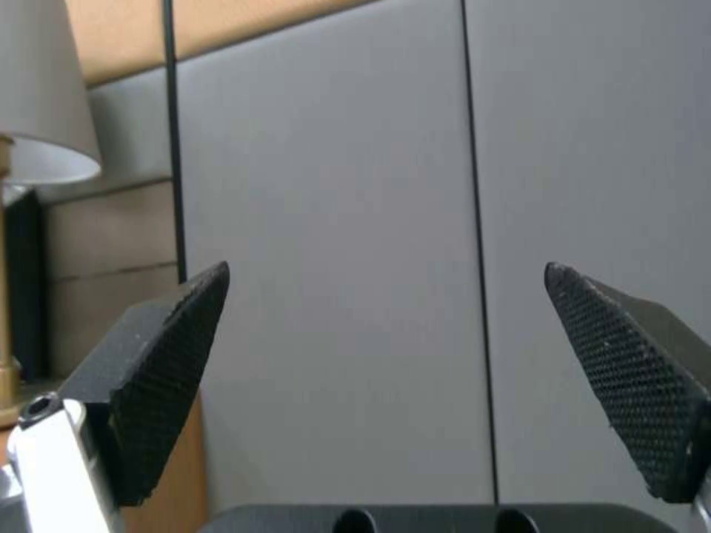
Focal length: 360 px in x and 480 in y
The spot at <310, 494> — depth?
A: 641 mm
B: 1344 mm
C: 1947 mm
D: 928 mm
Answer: A
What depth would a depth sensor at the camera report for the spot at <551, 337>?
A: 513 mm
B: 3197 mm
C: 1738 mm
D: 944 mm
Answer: A
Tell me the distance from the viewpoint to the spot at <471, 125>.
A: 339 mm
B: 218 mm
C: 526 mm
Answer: C
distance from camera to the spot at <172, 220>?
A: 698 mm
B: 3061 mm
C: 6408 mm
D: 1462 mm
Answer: A
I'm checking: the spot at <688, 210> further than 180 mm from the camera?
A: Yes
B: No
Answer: A
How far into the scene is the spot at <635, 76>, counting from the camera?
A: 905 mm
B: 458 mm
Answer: B
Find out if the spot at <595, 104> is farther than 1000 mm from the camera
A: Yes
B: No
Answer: B
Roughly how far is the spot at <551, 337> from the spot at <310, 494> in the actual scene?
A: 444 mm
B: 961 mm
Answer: A
